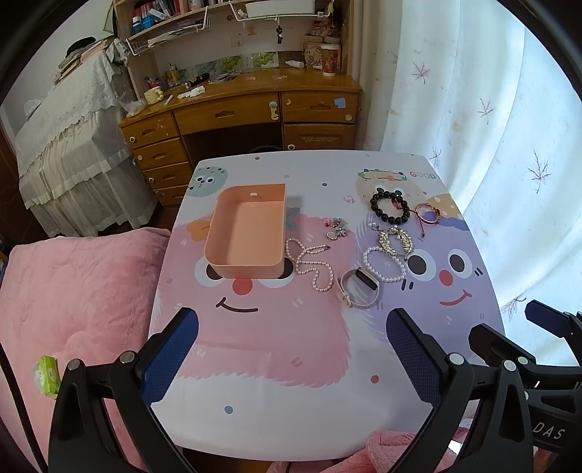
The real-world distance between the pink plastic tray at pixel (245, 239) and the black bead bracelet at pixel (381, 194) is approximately 11.6 in.
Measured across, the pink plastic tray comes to 5.3 in.
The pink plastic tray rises 1.8 in from the work surface.
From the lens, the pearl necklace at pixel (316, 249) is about 15.2 in away.
